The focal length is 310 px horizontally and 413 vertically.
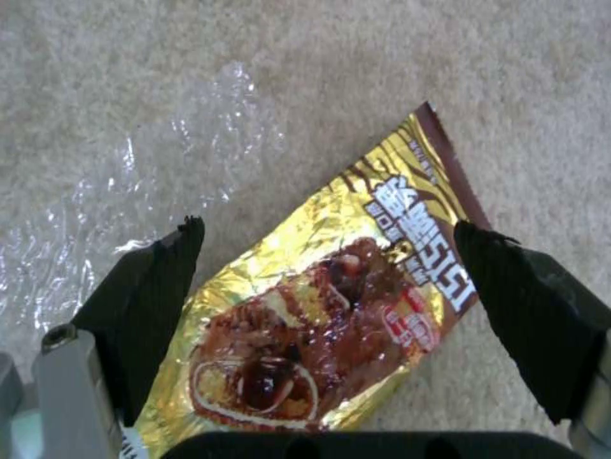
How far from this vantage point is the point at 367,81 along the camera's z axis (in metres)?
0.182

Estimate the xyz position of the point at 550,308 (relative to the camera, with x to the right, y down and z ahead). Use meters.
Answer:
(0.063, 0.015, 0.080)

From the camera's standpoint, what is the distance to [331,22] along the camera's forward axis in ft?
0.608

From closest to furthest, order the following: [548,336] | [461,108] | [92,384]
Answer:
[92,384] < [548,336] < [461,108]

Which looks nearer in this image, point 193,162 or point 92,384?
point 92,384

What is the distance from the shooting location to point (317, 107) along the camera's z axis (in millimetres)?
174

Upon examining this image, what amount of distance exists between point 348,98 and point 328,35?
0.032 metres

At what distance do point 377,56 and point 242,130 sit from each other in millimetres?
88

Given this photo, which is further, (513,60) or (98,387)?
(513,60)

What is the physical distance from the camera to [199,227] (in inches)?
4.66

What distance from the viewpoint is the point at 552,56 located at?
0.205 metres

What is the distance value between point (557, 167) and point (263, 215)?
0.182 m

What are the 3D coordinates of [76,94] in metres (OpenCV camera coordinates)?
(-0.116, -0.052, 0.155)

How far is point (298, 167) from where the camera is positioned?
166 millimetres

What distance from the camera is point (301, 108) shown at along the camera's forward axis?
173mm

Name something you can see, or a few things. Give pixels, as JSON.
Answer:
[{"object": "gold-brown snack wrapper", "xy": [331, 299]}]

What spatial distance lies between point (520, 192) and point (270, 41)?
16.2cm

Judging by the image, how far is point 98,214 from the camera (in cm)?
14.5
